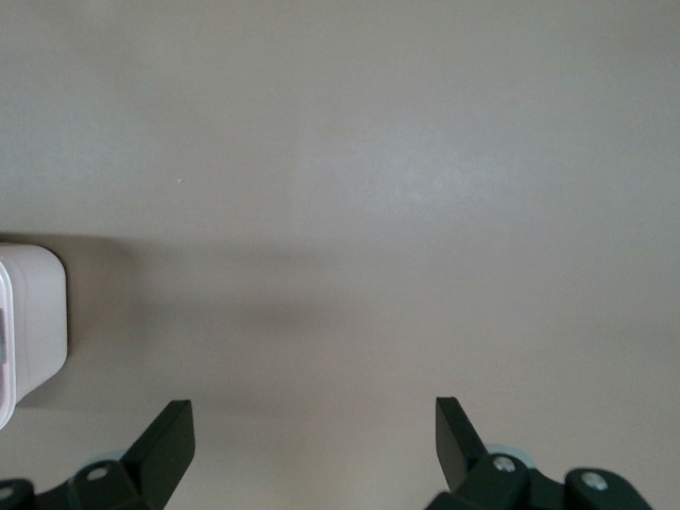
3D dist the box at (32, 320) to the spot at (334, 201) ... 404 mm.
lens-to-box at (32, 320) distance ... 496 mm.
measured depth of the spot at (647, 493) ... 617 mm.
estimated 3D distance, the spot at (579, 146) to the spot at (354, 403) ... 480 mm.
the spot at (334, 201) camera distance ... 569 mm.
